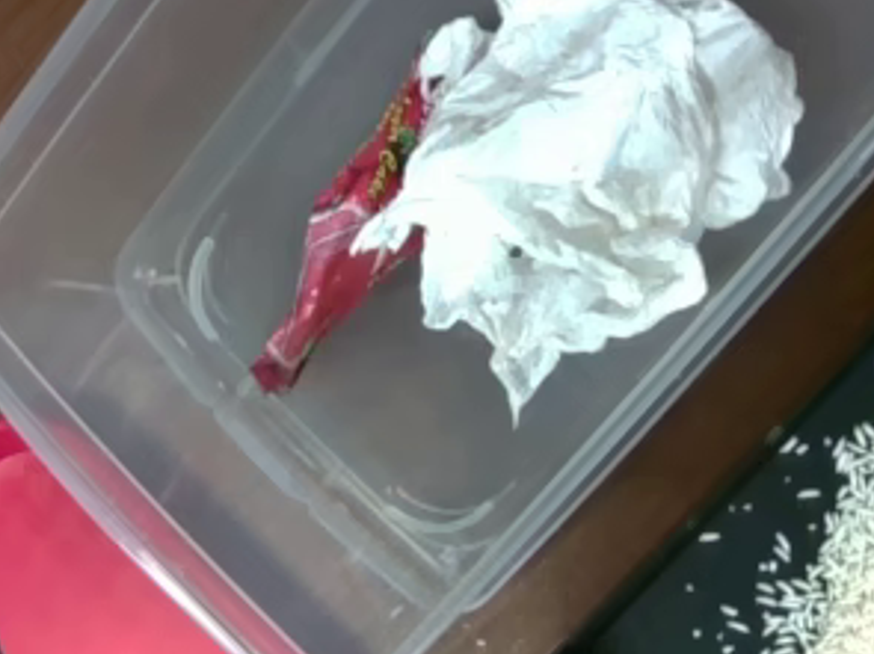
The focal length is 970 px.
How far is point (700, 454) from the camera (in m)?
0.32
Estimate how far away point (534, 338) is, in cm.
31.2
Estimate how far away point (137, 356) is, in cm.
36.2
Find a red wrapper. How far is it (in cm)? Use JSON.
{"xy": [339, 276], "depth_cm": 32.9}
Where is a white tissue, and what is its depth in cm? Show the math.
Position in the image: (602, 146)
Opposite edges: (424, 303), (736, 8)
Span in pixels = √((736 − 424)² + (303 − 8)²) = 429 px
True span ≈ 13.1 cm
Distance = focal length × true span / span in pixels = 970 × 13.1 / 429 = 29.6 cm
